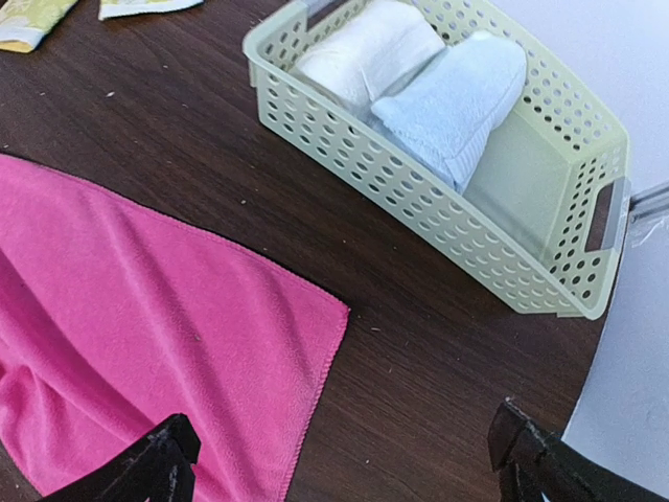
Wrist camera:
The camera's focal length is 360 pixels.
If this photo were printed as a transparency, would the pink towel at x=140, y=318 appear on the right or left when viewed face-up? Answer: left
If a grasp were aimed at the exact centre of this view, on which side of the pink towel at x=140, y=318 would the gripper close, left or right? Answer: right
